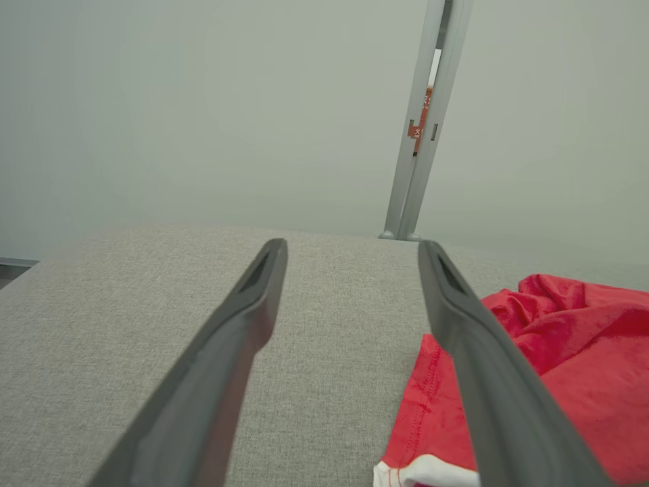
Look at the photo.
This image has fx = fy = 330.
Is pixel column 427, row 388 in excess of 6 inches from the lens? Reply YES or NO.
YES
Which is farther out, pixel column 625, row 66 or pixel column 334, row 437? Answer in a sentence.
Of the two, pixel column 625, row 66 and pixel column 334, row 437, the farther is pixel column 625, row 66.
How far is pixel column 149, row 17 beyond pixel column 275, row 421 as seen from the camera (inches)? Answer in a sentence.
Along the optical axis, pixel column 149, row 17 is offset behind pixel column 275, row 421 by 14.3 inches.
